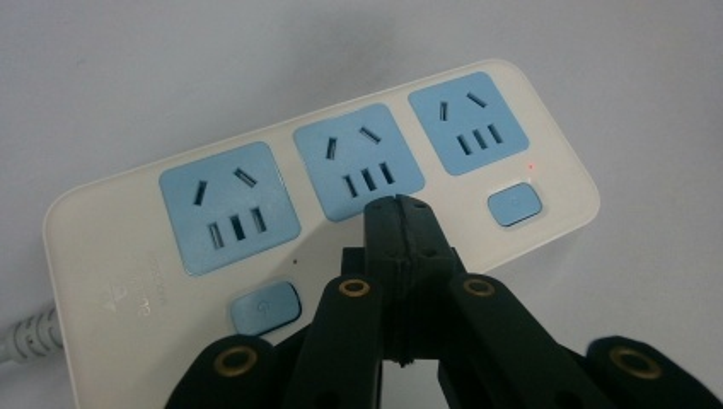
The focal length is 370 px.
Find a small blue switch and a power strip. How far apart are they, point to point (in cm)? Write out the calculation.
Small blue switch: pixel (266, 309), depth ≈ 10.2 cm
Power strip: pixel (195, 244), depth ≈ 10.5 cm
Offset in the image plane ≈ 2.7 cm
Depth offset = 10.5 − 10.2 = 0.3 cm
Distance = √(offset in the image plane² + depth offset²) = √(2.7² + 0.3²) = 2.7 cm
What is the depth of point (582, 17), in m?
0.196
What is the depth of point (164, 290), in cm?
10.0
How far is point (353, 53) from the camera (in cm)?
17.1
